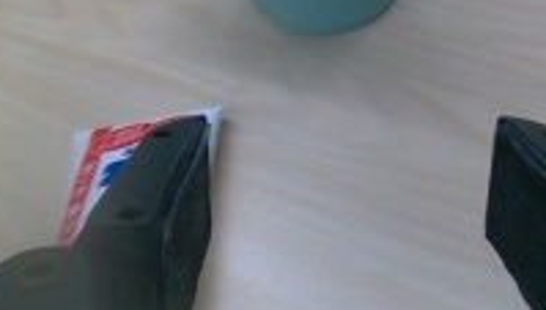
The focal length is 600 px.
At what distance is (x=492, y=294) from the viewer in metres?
0.181

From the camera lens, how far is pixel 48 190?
235 mm

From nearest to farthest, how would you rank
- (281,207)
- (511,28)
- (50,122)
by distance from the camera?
(281,207) → (511,28) → (50,122)

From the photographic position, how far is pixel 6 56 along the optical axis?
0.287 meters

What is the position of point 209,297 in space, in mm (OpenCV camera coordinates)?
(-20, 46, 199)

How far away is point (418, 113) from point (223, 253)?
0.289ft

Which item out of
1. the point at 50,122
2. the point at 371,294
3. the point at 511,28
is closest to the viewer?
the point at 371,294

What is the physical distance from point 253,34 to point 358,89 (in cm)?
5.8

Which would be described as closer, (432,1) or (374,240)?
(374,240)

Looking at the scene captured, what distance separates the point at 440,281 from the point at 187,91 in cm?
12.7

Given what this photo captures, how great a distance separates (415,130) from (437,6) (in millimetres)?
65

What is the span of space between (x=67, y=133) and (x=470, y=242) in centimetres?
16.4

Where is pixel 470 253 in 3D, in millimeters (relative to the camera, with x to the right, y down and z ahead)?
(63, 31, 190)

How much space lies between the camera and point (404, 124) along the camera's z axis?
0.220m

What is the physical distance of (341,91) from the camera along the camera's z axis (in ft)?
0.770

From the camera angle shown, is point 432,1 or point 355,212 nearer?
point 355,212

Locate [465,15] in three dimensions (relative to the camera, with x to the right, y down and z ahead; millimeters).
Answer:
(81, -59, 244)

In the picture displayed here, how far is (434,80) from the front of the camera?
0.749ft

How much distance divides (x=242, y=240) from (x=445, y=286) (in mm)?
69

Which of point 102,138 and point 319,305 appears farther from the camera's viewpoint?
point 102,138

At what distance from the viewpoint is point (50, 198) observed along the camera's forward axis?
232mm

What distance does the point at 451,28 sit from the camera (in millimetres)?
241

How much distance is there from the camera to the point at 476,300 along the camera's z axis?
0.181 m
